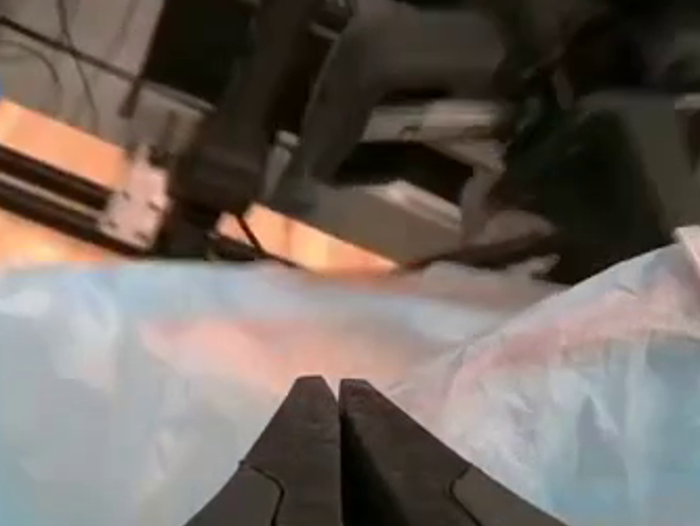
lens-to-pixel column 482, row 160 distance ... 0.218m
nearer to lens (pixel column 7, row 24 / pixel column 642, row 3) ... pixel column 642, row 3
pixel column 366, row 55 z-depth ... 0.180m
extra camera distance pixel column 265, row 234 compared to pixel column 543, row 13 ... 0.598m
